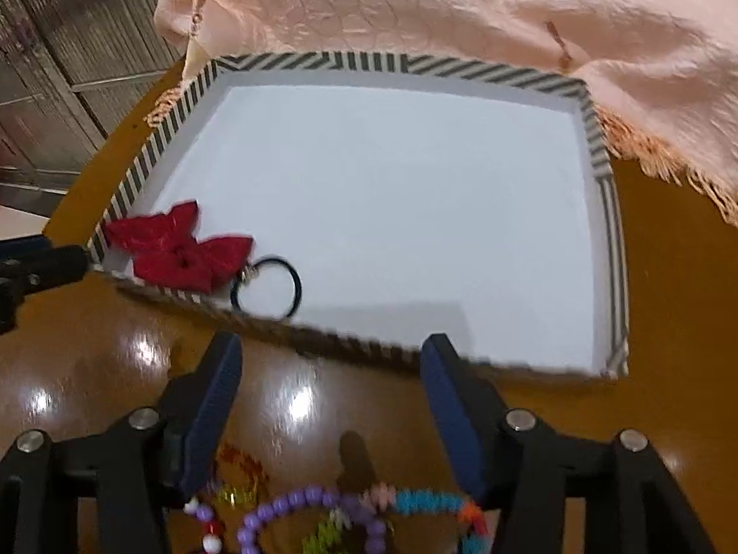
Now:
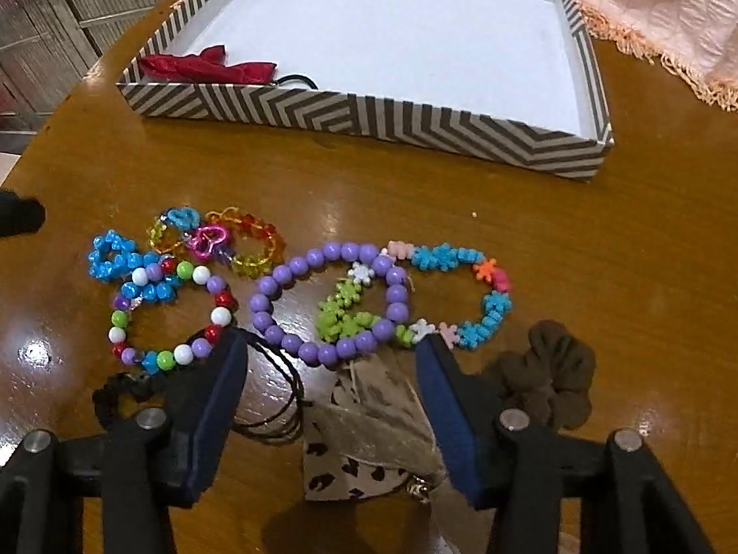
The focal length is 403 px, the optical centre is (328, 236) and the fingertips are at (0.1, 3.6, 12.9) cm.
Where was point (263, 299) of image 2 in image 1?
[250, 534]
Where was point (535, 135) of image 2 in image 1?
[540, 376]
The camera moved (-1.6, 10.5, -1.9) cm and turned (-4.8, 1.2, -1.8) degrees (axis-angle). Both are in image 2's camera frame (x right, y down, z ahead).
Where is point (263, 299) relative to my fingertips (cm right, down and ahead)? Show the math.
In image 1: (250, 534)
Lens distortion: too large to triangulate
Depth by eye ≈ 18.8 cm
Right of the camera = (x - centre x) * depth / focal length = (263 - 328) * 18.8 / 403 = -3.0 cm
Down from the camera = (y - centre y) * depth / focal length = (299 - 236) * 18.8 / 403 = 2.9 cm
From the fingertips = (right, down, depth) - fingertips = (-3.0, 2.9, 18.8) - (0.1, 3.6, 12.9) = (-3.1, -0.7, 5.9) cm
Between the fingers? no
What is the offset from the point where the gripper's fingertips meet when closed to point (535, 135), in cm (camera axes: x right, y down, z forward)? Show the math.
In image 1: (540, 376)
Lens distortion: too large to triangulate
Depth by eye ≈ 18.5 cm
Right of the camera ≈ 10.7 cm
Down from the camera ≈ -5.3 cm
From the fingertips = (right, down, depth) - fingertips = (10.7, -5.3, 18.5) - (0.1, 3.6, 12.9) = (10.6, -8.9, 5.6) cm
Between the fingers? no
